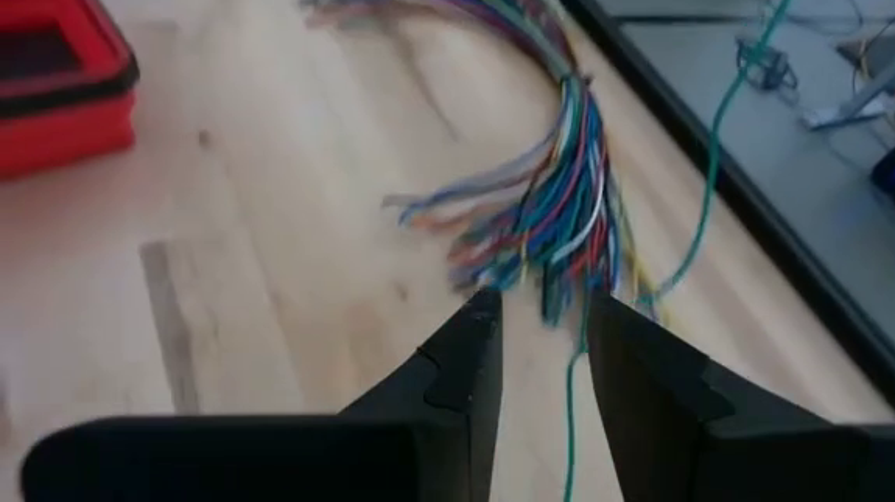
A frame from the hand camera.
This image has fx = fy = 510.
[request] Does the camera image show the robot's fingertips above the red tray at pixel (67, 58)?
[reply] no
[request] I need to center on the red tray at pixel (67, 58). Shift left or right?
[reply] left
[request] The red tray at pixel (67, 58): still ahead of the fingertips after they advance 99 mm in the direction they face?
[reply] yes
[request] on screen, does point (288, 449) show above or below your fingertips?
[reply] below
